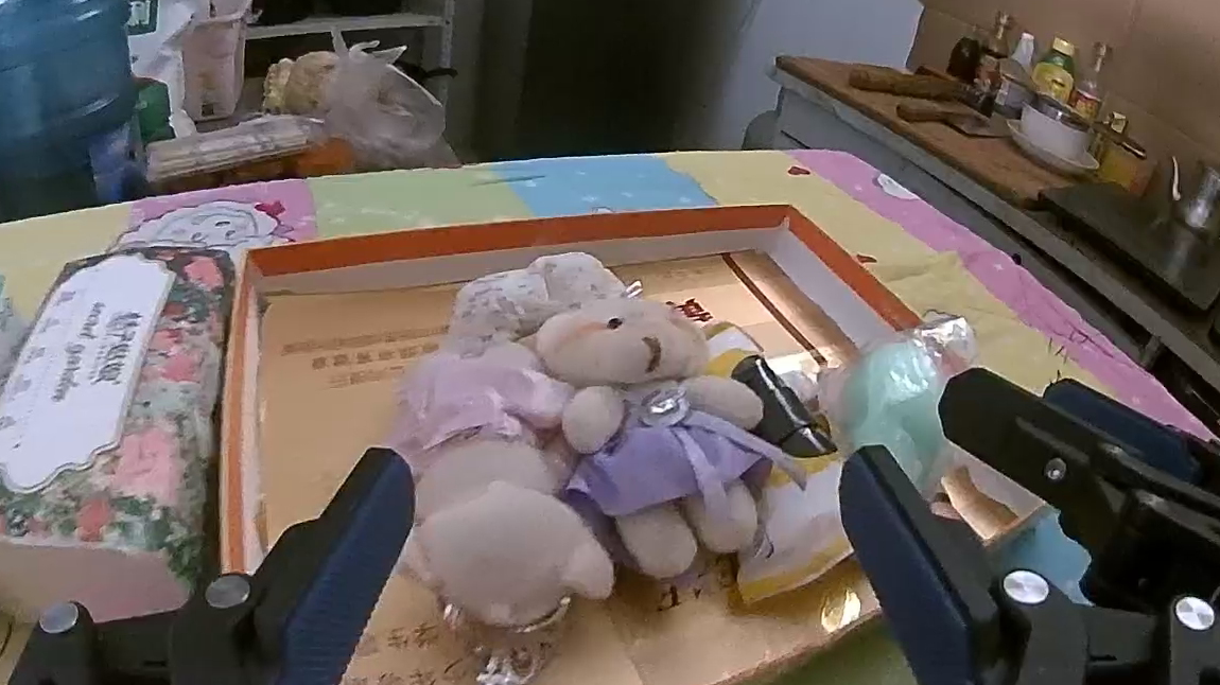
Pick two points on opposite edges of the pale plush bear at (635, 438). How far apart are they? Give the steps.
Real size: about 6.0 cm
Edge pixels: (577, 466), (745, 387)
Size in the image = sqrt((745 - 577)^2 + (466 - 387)^2) = 186 px
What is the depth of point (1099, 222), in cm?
73.0
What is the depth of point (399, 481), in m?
0.10
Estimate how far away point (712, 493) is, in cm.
17.5
